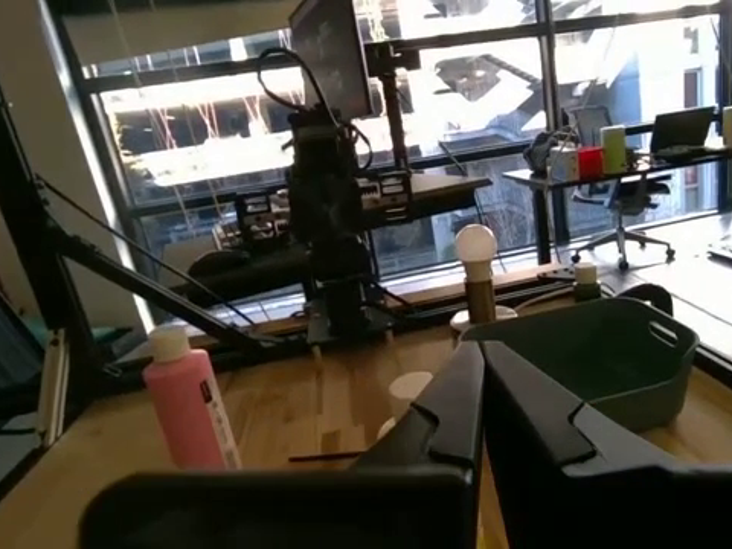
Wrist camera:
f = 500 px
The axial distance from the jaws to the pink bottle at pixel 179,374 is 24.1 cm.
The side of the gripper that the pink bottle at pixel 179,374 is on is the left.
